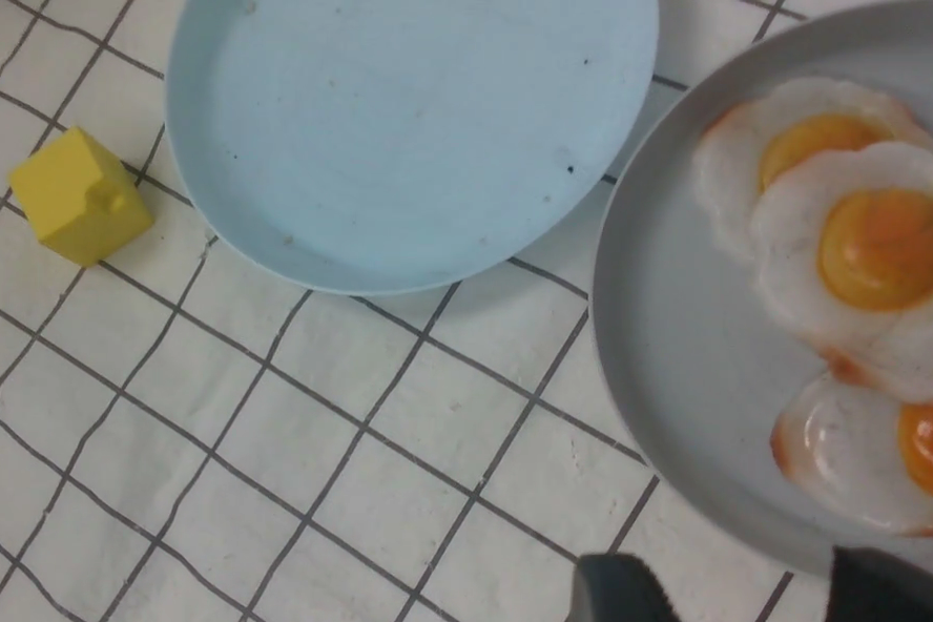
### If a hook dragged the grey plate @ (x=708, y=369) horizontally until it reached the nearer side edge of the picture, would it move left or right? Return JSON.
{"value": "right"}

### If the yellow block @ (x=87, y=213) were knocked straight sideways toward the farther of the photo's left and right edges, which edge would it head for, right or left? Return JSON.
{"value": "right"}

